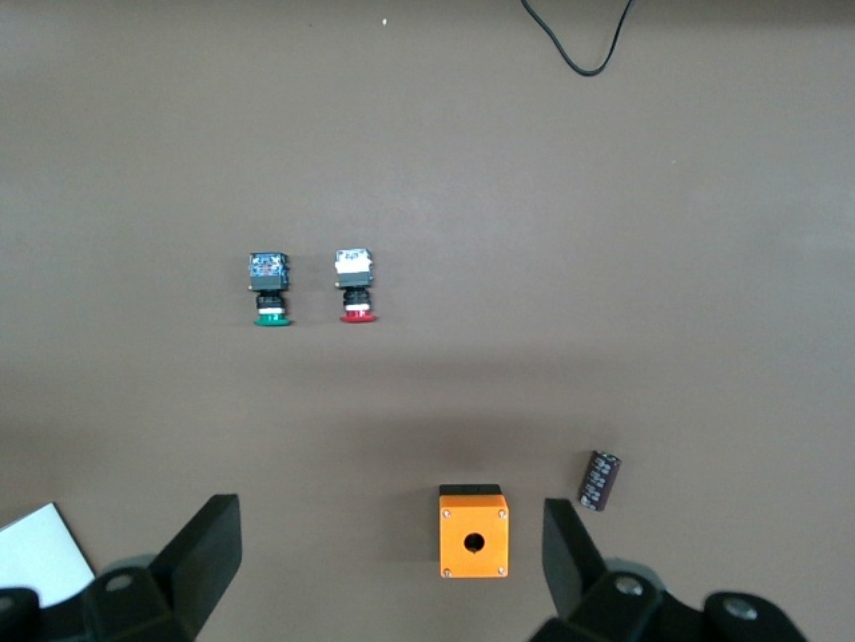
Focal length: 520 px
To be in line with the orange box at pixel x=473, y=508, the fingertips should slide 59 millimetres to the right.
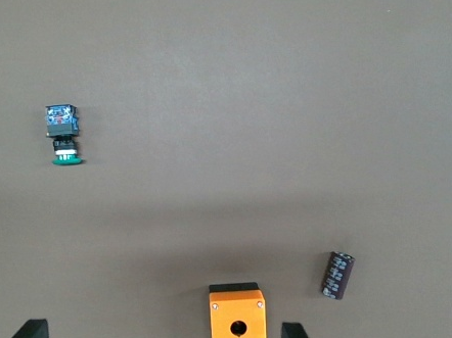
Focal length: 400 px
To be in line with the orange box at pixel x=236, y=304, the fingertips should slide 69 millimetres to the right.
